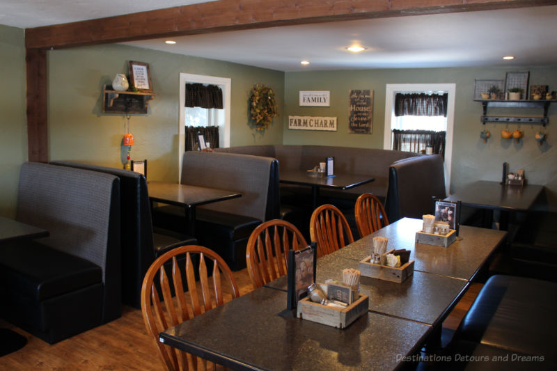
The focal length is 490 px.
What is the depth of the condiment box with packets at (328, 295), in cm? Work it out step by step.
Opposite edges: (297, 301), (368, 301)
Physical span ≈ 24.2 cm
Apparent span = 368 - 297 = 71 px
Depth = focal length * physical span / apparent span = 490 * 24.2 / 71 = 167.0 cm
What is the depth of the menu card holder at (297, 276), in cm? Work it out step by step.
Opposite edges: (304, 248), (294, 317)
Physical span ≈ 24.5 cm
Apparent span = sqrt((304 - 294)^2 + (317 - 248)^2) = 70 px
Depth = focal length * physical span / apparent span = 490 * 24.5 / 70 = 171.5 cm
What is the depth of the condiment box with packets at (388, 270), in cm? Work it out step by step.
Opposite edges: (358, 267), (413, 272)
Physical span ≈ 23.4 cm
Apparent span = sqrt((413 - 358)^2 + (272 - 267)^2) = 55 px
Depth = focal length * physical span / apparent span = 490 * 23.4 / 55 = 208.5 cm
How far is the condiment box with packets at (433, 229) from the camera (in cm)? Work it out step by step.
Opposite edges: (415, 232), (456, 232)
Physical span ≈ 21.9 cm
Apparent span = 456 - 415 = 41 px
Depth = focal length * physical span / apparent span = 490 * 21.9 / 41 = 261.7 cm
